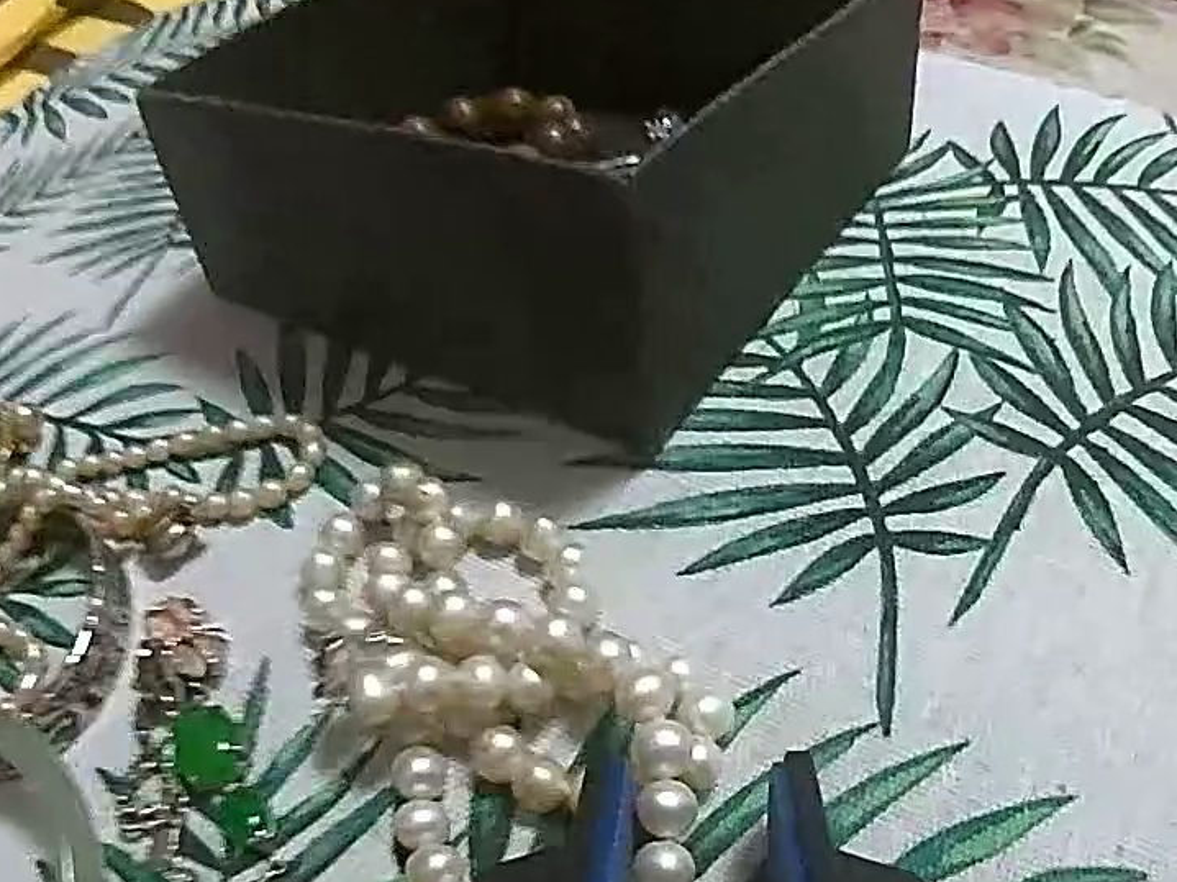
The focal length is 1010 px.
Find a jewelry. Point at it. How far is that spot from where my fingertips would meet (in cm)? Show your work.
Where the fingertips would meet: at (708, 814), depth ≈ 12.9 cm
Jewelry: at (436, 669), depth ≈ 13.8 cm
Forward = object depth - fingertip depth = 13.8 - 12.9 = 0.9 cm
Right of the fingertips ≈ -3.8 cm
Down from the fingertips ≈ -1.8 cm
Distance = √(forward² + right² + down²) = √(0.9² + (-3.8)² + (-1.8)²) = 4.3 cm
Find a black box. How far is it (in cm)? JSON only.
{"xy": [572, 290], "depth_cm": 15.5}
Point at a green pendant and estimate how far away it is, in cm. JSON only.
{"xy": [209, 743], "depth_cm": 13.9}
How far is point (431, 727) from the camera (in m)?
0.138
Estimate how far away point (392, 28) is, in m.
0.232
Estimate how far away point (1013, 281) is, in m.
0.210
